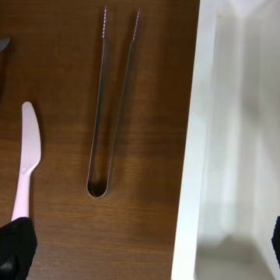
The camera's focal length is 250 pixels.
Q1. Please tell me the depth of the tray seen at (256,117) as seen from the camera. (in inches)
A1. 10.7 inches

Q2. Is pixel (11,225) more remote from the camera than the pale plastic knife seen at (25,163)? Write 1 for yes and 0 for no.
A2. 0

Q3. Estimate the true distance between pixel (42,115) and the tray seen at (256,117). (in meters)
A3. 0.241 meters

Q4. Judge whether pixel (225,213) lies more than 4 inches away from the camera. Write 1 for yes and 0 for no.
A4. 1

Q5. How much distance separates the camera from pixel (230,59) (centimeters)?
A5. 28.9 centimeters

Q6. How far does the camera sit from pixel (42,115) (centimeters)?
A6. 29.5 centimeters

